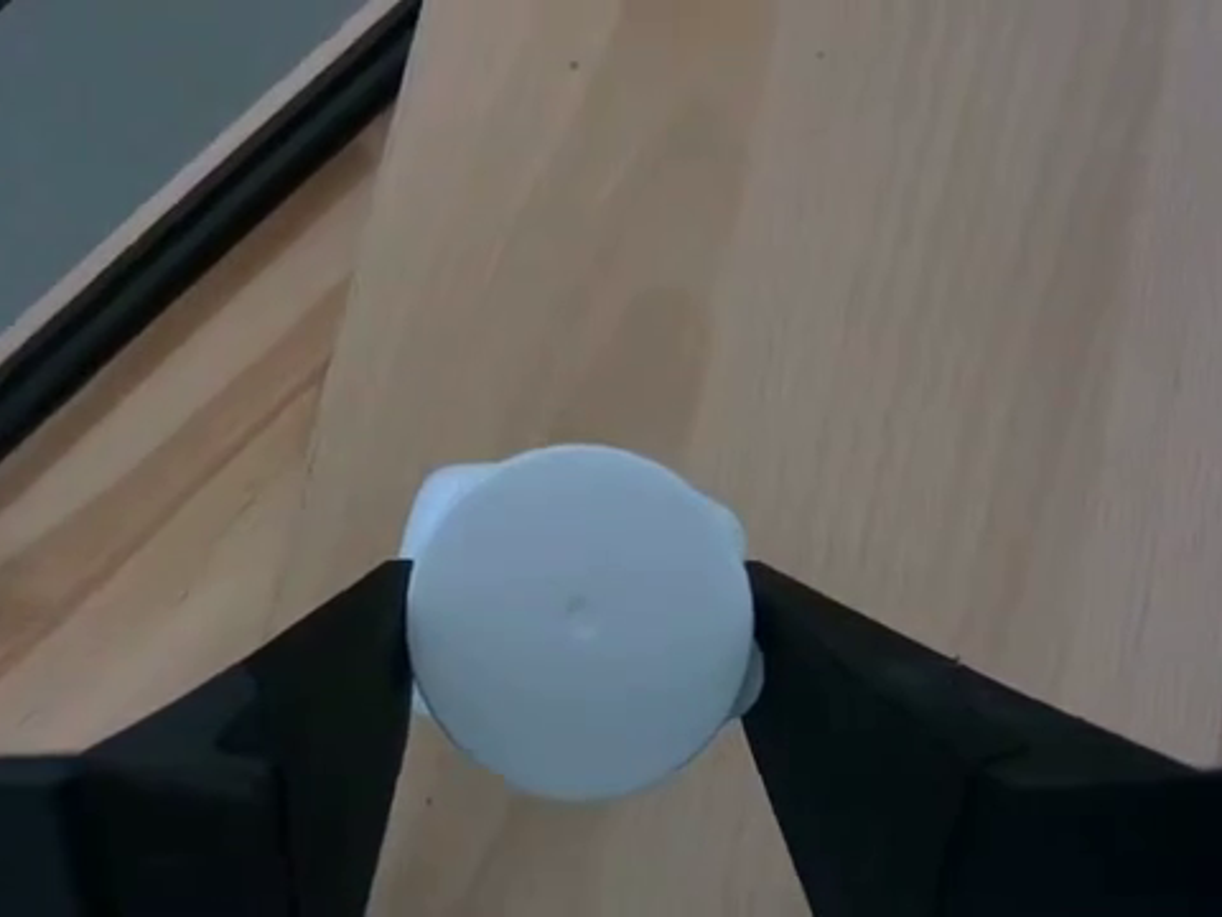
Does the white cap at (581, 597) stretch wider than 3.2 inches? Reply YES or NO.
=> NO
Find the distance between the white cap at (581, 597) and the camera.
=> 8.9 centimeters
